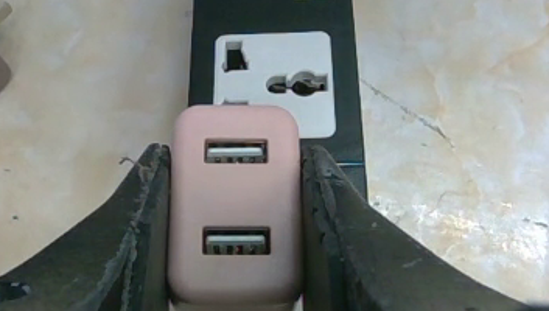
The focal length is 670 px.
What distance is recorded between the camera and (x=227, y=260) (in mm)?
124

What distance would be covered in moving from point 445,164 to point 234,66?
74mm

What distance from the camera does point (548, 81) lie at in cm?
22.1

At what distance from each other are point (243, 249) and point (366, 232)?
3.4cm

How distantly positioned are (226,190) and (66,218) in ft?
0.324

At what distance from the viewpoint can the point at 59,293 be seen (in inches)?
2.92

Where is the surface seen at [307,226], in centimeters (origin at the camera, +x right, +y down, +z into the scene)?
(0.6, 1.2, 12.1)

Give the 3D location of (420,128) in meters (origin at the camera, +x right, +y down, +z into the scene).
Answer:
(0.046, -0.009, 0.217)

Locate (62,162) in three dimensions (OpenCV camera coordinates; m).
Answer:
(-0.069, 0.002, 0.217)

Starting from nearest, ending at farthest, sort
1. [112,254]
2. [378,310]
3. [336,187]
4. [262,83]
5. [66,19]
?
[378,310]
[112,254]
[336,187]
[262,83]
[66,19]

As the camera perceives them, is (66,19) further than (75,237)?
Yes

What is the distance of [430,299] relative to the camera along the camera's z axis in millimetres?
75

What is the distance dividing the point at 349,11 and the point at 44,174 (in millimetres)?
110

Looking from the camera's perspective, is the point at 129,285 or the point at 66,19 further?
the point at 66,19

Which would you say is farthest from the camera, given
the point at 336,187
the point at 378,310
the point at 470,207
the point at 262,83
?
the point at 470,207

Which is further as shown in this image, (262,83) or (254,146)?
(262,83)

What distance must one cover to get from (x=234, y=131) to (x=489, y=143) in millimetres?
109

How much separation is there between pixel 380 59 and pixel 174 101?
7.0 centimetres

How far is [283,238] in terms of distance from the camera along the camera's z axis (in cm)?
12.7

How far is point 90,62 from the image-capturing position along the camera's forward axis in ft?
0.756

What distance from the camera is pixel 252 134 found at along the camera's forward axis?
0.442 feet

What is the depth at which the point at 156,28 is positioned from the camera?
0.769ft

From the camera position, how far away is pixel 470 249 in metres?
0.202
